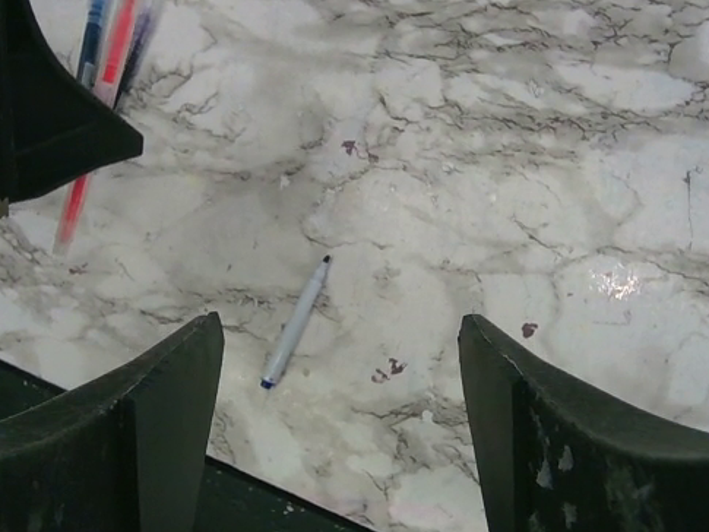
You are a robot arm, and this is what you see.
the surface at 607,200 depth (centimetres) = 32
the surface at 189,262 camera depth (centimetres) = 37
the surface at 252,281 depth (from camera) (centimetres) = 36
